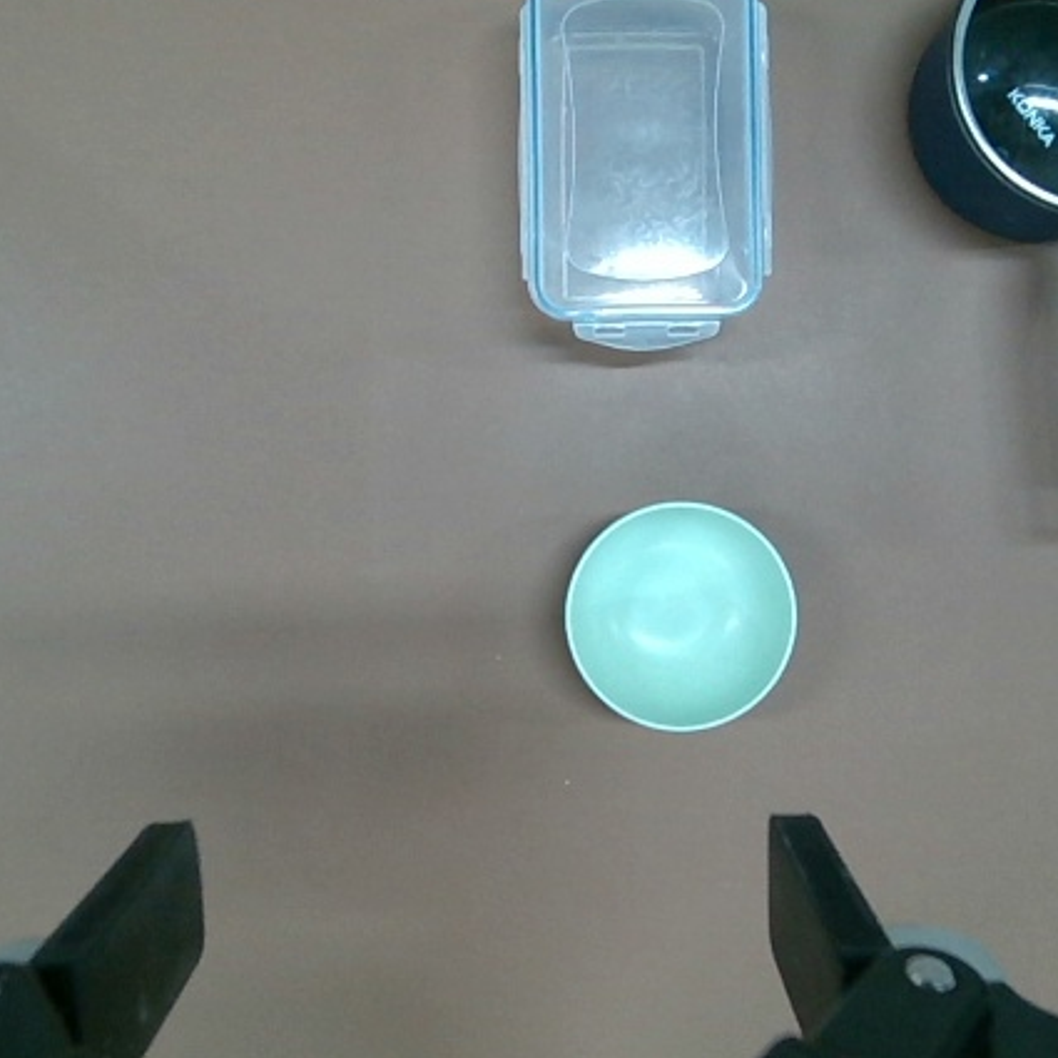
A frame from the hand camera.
The green bowl seen at (683, 618) has a width of 13.7 cm.
The distance from the camera to the green bowl seen at (683, 618) is 59.7 cm.
